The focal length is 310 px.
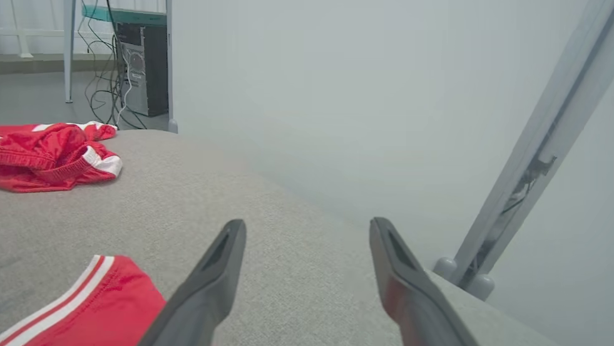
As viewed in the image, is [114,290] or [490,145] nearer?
[114,290]

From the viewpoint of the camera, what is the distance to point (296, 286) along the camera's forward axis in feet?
0.977

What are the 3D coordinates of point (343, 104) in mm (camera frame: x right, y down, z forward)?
(81, -151, 702)

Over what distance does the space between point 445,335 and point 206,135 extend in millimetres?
1005

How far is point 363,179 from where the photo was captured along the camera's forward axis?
714mm

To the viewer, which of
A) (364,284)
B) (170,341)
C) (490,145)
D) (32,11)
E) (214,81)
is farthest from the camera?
(32,11)

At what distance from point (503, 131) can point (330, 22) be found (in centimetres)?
40.0

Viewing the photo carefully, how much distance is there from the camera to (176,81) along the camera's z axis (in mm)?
1013

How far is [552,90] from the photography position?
49.0cm

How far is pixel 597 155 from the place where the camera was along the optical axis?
0.471 metres

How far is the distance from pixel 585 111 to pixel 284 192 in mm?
480

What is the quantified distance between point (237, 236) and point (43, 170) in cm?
39.3

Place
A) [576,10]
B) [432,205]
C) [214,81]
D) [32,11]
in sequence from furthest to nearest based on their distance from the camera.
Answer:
[32,11] → [214,81] → [432,205] → [576,10]

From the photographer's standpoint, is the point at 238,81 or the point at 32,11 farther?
the point at 32,11

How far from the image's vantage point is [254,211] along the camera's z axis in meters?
0.411

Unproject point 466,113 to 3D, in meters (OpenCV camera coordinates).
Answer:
(0.286, -0.106, 0.566)

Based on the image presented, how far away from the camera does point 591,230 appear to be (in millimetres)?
491

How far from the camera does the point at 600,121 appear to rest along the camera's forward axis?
46.2 cm

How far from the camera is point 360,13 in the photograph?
63.6cm

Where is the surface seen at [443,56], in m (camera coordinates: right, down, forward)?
(0.242, -0.206, 0.569)

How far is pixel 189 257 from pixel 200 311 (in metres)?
0.261

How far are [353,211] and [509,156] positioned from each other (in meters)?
0.339

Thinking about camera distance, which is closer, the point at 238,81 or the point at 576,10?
the point at 576,10
